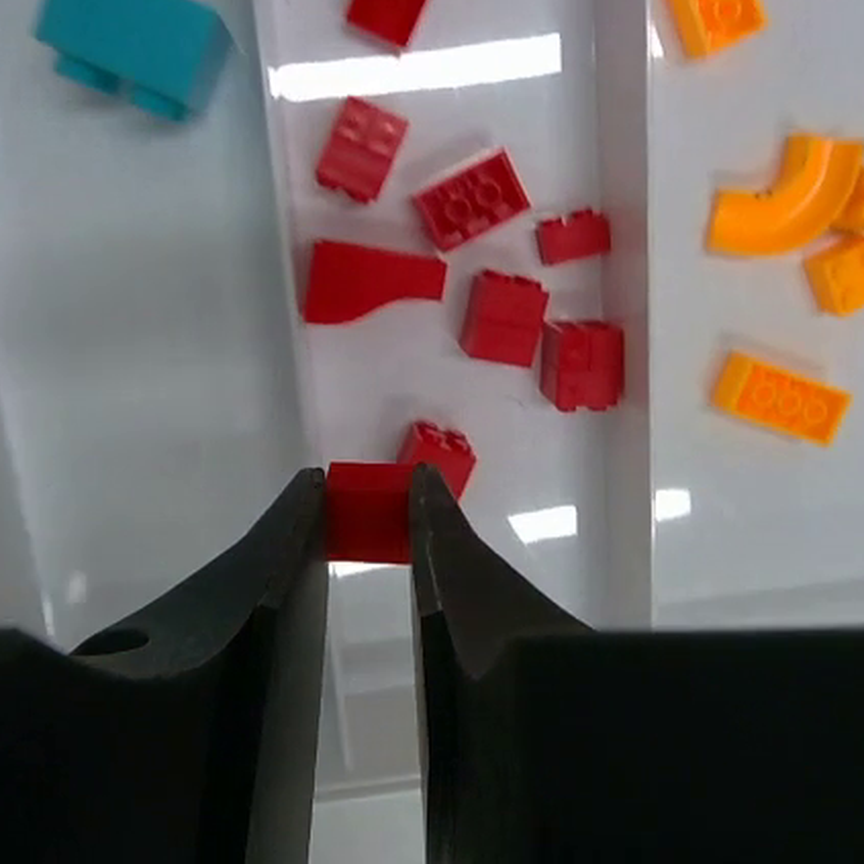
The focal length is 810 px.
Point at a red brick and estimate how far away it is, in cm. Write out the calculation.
Location: (368, 513)
Endpoints: (366, 564), (370, 464)
Apparent size = √((370 − 366)² + (564 − 464)²) = 100 px
Real size ≈ 1.7 cm
Distance = focal length × real size / apparent size = 810 × 1.7 / 100 = 13.8 cm
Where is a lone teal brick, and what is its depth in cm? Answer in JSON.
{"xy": [131, 31], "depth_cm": 15.7}
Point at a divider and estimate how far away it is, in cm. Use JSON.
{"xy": [282, 190], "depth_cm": 19.2}
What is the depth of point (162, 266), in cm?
19.9
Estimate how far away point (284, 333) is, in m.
0.205
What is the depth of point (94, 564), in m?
0.217
